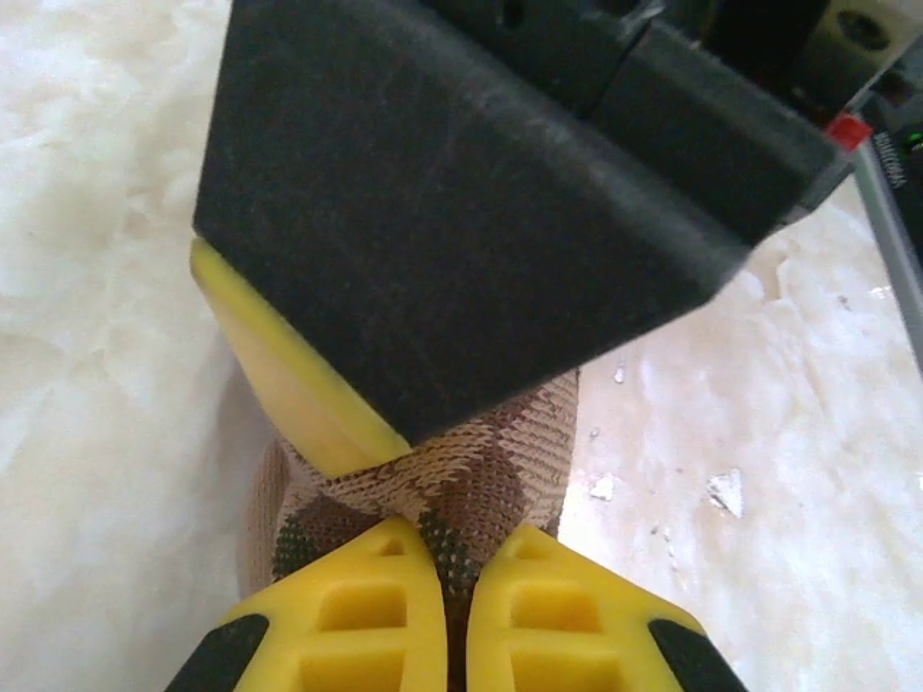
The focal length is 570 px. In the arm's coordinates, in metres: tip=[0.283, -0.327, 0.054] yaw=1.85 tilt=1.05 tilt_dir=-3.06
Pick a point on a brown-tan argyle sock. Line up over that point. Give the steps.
Brown-tan argyle sock: pixel (492, 476)
Spot straight below the gripper: (456, 557)
Gap right in the picture ≈ -0.001 m
Gap up in the picture ≈ 0.008 m
Picture right, in the arm's axes = (cos(yaw), sin(yaw)) = (cos(1.85), sin(1.85)) = (-0.276, 0.961)
Picture up, in the arm's axes = (-sin(yaw), cos(yaw)) = (-0.961, -0.276)
Move = gap right · picture right + gap up · picture up = -0.001 · (-0.276, 0.961) + 0.008 · (-0.961, -0.276) = (-0.007, -0.003) m
Goal = tip + move = (0.283, -0.327) + (-0.007, -0.003) = (0.276, -0.330) m
Distance to move = √((-0.007)² + (-0.003)²) = 0.008 m
Lined up before moving (within 0.02 m)? 0.008 < 0.02, so yes
